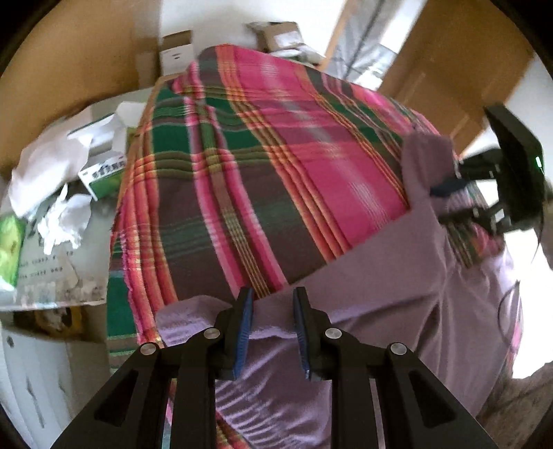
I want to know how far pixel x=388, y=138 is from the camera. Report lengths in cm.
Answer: 29.9 centimeters
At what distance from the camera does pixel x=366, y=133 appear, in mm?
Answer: 282 millimeters
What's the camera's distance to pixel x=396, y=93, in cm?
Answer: 127.2 centimeters
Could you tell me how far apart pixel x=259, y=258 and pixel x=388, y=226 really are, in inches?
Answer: 4.8 inches
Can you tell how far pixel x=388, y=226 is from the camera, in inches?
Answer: 7.1 inches
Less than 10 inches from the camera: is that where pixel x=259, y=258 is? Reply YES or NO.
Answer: YES
